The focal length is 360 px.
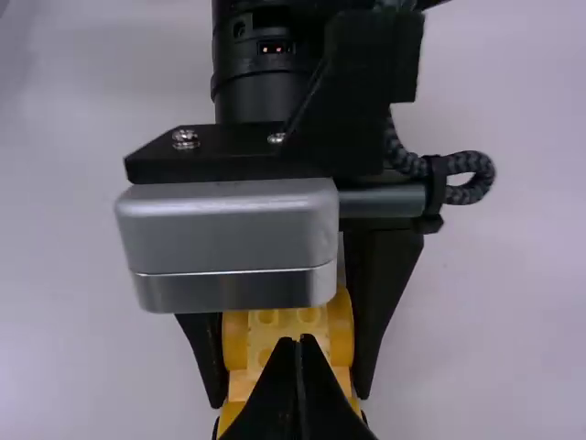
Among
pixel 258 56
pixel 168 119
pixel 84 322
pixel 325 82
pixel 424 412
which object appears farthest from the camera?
pixel 168 119

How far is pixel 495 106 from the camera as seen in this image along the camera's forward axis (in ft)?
0.84

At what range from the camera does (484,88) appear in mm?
266

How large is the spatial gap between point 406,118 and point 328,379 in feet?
0.73

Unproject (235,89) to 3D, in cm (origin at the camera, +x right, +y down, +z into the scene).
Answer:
(-2.2, -5.0, 13.2)

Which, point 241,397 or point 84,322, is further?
point 84,322

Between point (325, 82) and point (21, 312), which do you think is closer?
point (325, 82)

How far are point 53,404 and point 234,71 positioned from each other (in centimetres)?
16.9

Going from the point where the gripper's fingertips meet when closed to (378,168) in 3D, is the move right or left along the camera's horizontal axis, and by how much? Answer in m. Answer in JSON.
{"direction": "right", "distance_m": 0.018}

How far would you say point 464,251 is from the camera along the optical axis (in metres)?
0.20

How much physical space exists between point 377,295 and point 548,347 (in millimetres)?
107

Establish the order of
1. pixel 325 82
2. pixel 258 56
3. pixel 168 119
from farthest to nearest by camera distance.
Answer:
pixel 168 119, pixel 258 56, pixel 325 82

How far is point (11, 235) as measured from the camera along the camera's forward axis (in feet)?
0.69

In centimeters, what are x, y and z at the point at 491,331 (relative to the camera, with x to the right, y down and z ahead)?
(9.9, 5.4, 17.8)

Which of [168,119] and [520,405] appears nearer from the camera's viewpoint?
[520,405]

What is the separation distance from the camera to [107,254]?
0.20 metres

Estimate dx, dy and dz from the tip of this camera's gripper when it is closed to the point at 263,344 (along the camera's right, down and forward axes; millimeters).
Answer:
(-13, 12, 45)

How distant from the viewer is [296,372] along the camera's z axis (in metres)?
0.07

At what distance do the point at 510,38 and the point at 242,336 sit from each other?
12.64 inches

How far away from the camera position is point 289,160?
8.0 centimetres

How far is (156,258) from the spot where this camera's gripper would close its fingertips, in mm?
45

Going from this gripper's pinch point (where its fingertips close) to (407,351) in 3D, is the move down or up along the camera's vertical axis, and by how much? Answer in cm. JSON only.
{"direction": "down", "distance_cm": 2.7}

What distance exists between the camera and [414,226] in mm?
120

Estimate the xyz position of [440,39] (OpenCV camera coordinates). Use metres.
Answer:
(0.122, -0.153, 0.296)

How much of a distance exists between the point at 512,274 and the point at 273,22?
0.17 meters

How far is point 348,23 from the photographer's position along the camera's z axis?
71 mm

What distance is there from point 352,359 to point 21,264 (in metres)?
0.19
